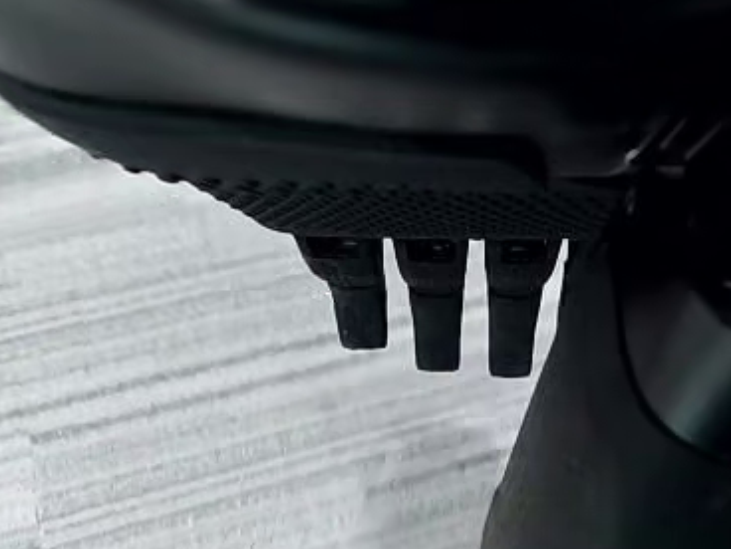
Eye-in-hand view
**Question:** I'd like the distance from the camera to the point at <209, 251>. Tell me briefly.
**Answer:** Looks like 27.9 inches.

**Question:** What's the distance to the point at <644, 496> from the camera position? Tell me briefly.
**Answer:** 2.1 inches.

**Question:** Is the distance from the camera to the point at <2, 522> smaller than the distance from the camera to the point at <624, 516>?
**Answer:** No

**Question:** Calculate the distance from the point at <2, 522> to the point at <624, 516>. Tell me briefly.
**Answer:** About 27.0 inches, straight-line.

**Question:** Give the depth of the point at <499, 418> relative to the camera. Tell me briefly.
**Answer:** About 23.6 inches from the camera.

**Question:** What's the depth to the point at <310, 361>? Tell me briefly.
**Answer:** The point at <310, 361> sits about 25.5 inches away.

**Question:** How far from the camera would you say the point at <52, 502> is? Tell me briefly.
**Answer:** Roughly 24.1 inches from the viewpoint.

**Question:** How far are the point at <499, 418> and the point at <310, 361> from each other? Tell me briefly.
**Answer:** ~8.0 inches

